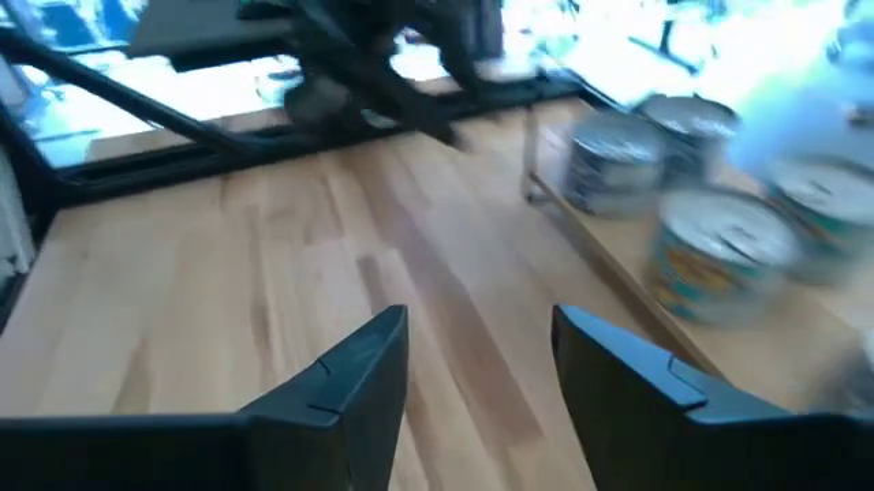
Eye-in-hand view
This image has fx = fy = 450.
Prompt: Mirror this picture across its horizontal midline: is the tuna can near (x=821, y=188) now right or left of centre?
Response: right

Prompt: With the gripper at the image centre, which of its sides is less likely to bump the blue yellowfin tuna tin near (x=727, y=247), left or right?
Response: left

